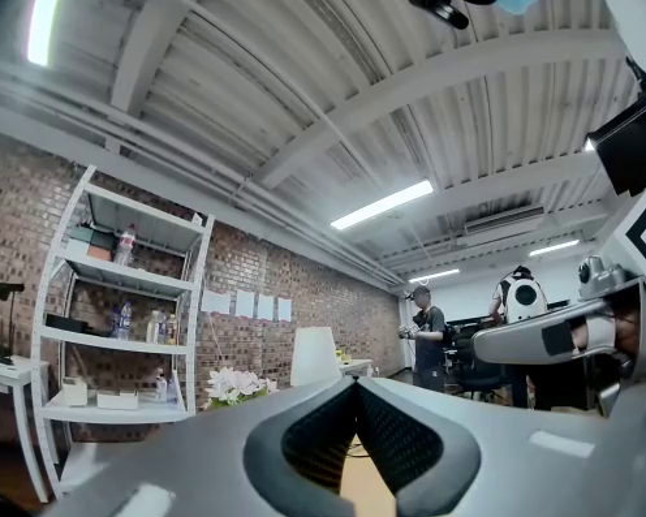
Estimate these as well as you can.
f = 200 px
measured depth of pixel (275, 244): 271 cm
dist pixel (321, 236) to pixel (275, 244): 68 cm
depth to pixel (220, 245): 210 cm
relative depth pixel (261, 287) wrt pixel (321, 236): -61 cm
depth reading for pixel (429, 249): 354 cm
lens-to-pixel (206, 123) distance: 169 cm
